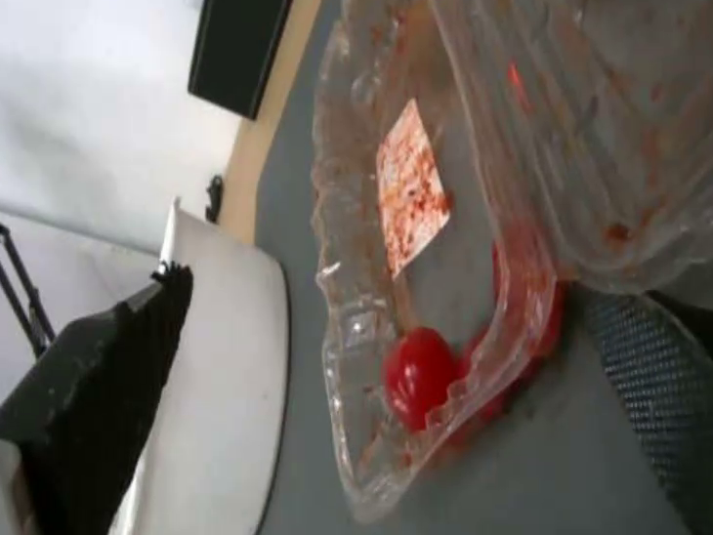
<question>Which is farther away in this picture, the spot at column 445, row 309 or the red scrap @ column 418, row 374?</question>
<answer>The spot at column 445, row 309</answer>
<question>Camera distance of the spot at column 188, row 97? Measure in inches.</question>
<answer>About 30.7 in</answer>
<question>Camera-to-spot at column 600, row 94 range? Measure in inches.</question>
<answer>About 5.2 in</answer>
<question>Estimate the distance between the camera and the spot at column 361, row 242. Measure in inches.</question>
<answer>About 8.8 in</answer>
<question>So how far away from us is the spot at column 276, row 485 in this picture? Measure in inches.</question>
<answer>About 13.0 in</answer>
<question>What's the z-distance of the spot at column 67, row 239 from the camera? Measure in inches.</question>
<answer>About 35.9 in</answer>
